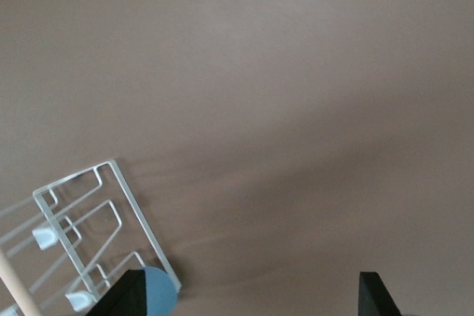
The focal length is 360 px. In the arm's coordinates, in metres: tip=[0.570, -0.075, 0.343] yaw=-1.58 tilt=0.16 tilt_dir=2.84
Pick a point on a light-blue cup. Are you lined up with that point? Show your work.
Light-blue cup: pixel (156, 309)
Going straight down, the gripper lands at: (281, 126)
Gap right in the image ≈ -0.166 m
Gap up in the image ≈ -0.230 m
Image right, in the arm's axes = (cos(yaw), sin(yaw)) = (cos(-1.58), sin(-1.58)) = (-0.009, -1.000)
Image up, in the arm's axes = (-sin(yaw), cos(yaw)) = (1.000, -0.009)
Move = gap right × image right + gap up × image up = -0.166 × (-0.009, -1.000) + (-0.230) × (1.000, -0.009) = (-0.229, 0.168) m
New position = tip + move = (0.570, -0.075) + (-0.229, 0.168) = (0.341, 0.093) m
Length of the move = √((-0.229)² + 0.168²) = 0.284 m
Lined up (within 0.02 m)? 0.284 ≥ 0.02, so no
